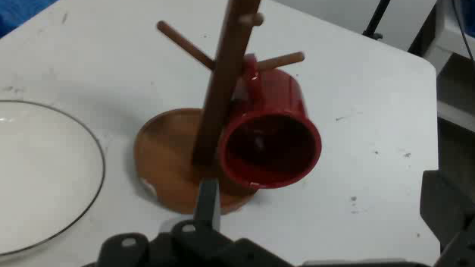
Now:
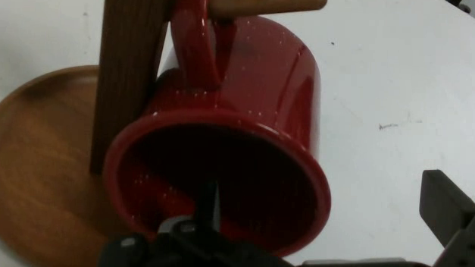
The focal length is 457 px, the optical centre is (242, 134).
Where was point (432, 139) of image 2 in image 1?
[368, 123]
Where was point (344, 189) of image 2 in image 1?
[322, 156]
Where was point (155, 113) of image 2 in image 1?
[244, 114]
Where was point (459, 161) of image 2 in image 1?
[386, 133]
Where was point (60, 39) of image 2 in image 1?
[142, 96]
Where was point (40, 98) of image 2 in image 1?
[151, 128]
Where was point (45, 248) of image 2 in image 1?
[181, 198]
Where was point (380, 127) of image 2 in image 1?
[336, 119]
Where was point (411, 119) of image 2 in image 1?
[353, 113]
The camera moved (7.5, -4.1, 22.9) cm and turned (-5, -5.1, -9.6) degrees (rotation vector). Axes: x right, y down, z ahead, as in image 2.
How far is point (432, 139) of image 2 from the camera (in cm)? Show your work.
Same point in image 1: (368, 123)
Lens distortion: small
With the camera's turn undone = (368, 123) rotated by (5, 5.1, 9.6) degrees = (417, 108)
Disparity in y = 108 - 139 = -31 px
Pixels from centre = 108 - 134 = -26 px
Depth = (focal length * move down - pixels from centre * move ahead) / disparity = (457 * (-4.1) - (-26) * 22.9) / (-31) = (-1873.7 - (-595.4)) / (-31) = -1278.3 / (-31) = 41.2 cm
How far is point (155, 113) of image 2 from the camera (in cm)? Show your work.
Same point in image 1: (244, 114)
Lens distortion: small
With the camera's turn undone = (244, 114) rotated by (5, 5.1, 9.6) degrees = (292, 78)
Disparity in x = 292 - 155 = 137 px
Pixels from centre = 292 - 242 = 50 px
Depth = (focal length * move right - pixels from centre * move ahead) / disparity = (457 * 7.5 - 50 * 22.9) / 137 = (3427.5 - 1145) / 137 = 2282.5 / 137 = 16.7 cm
